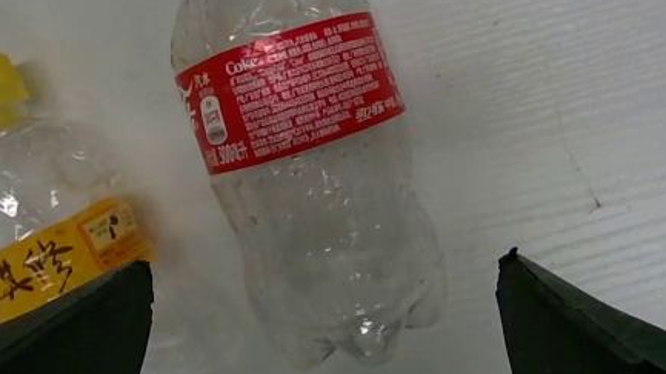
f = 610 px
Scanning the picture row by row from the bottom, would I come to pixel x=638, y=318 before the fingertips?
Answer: Yes.
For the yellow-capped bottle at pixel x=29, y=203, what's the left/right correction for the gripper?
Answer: From here, 9.5 cm to the left.
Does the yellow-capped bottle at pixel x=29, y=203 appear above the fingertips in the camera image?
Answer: Yes.
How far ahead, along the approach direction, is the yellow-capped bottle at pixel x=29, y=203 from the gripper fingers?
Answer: It's 4.0 cm.
